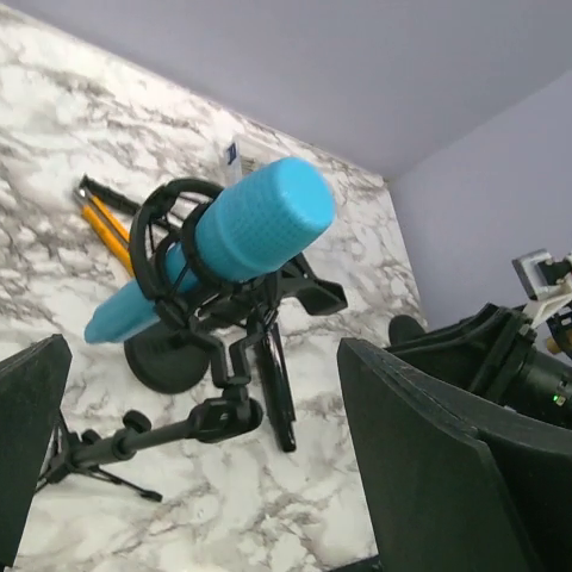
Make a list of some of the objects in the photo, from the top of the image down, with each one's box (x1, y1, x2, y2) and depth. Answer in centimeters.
- blue cylinder: [85, 157, 335, 343]; 19.7 cm
- black metal clamp stand: [124, 179, 347, 452]; 52.9 cm
- black metal clamp stand: [38, 180, 279, 502]; 22.7 cm
- orange handled pliers: [73, 185, 135, 276]; 54.8 cm
- black round disc: [124, 322, 210, 394]; 51.8 cm

